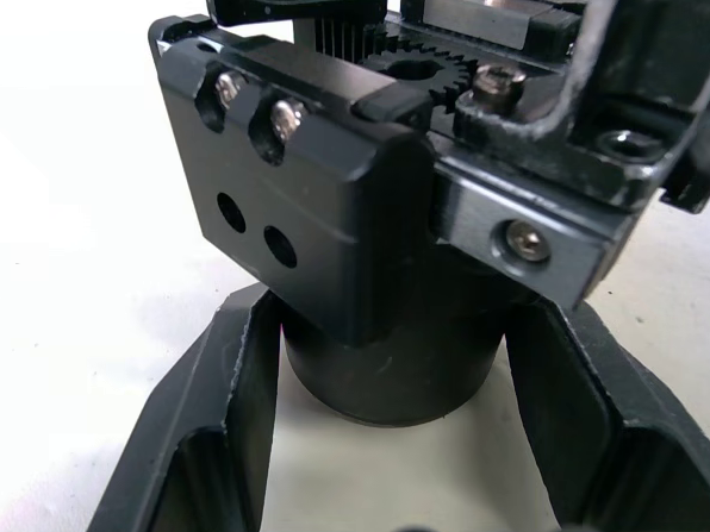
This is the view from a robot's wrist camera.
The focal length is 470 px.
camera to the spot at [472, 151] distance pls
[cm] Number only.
5.5

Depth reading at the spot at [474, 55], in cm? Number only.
6.8

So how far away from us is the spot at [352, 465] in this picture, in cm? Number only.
9.0

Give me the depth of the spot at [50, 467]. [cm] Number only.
8.9

